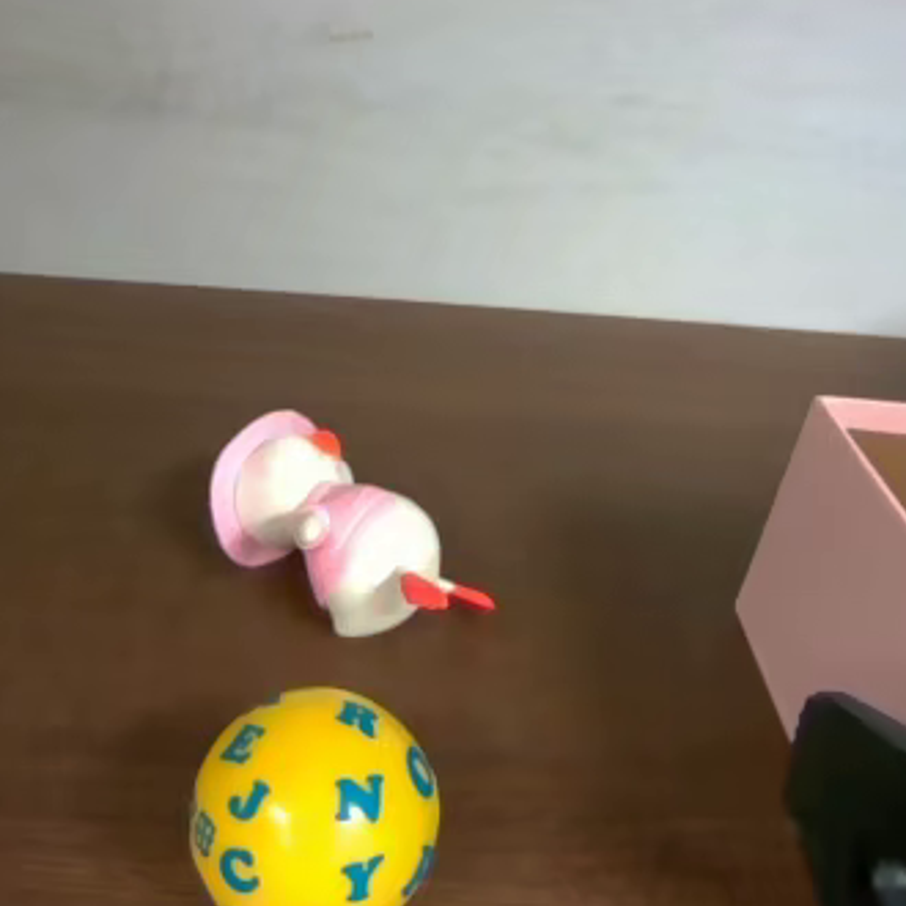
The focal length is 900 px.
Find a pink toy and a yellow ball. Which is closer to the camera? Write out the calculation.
Pink toy: pixel (292, 501), depth ≈ 35.0 cm
Yellow ball: pixel (314, 803), depth ≈ 22.3 cm
Compare the depths: 22.3 < 35.0
Answer: yellow ball
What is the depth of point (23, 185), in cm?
58.3
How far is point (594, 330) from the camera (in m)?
0.60
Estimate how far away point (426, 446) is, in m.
0.46
